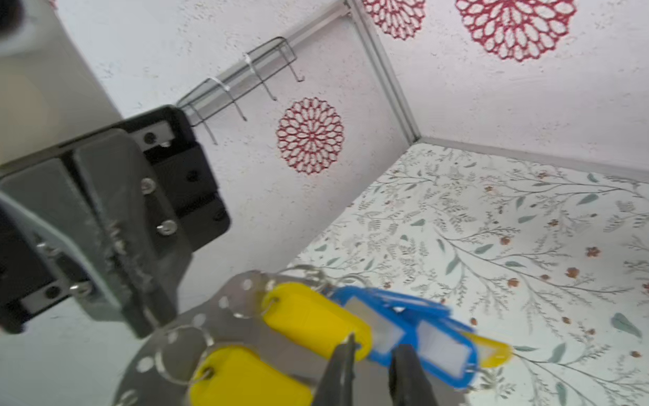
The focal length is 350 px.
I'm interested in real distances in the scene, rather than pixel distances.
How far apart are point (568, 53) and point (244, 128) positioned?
612 mm

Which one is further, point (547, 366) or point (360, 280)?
point (360, 280)

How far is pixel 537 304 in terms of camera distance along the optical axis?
1.399 feet

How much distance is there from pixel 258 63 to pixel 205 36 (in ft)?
0.345

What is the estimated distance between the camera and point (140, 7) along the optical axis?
2.115 feet

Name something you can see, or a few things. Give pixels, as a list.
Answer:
- blue key [442,354]
- yellow key [310,314]

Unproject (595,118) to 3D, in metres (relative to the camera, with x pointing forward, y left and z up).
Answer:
(0.494, -0.430, 0.124)

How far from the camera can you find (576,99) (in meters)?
0.500

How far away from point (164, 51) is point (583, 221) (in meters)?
0.753

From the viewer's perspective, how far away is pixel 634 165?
1.583 ft

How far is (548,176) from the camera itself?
0.555 metres

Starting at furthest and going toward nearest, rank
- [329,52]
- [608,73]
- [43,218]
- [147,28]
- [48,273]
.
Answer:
[329,52], [147,28], [608,73], [48,273], [43,218]

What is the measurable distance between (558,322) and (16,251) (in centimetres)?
47.7

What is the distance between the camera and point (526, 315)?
425 millimetres

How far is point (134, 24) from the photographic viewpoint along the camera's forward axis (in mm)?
648

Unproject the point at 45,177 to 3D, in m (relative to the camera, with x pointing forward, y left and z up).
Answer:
(0.148, 0.102, 0.010)

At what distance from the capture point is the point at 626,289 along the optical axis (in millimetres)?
374
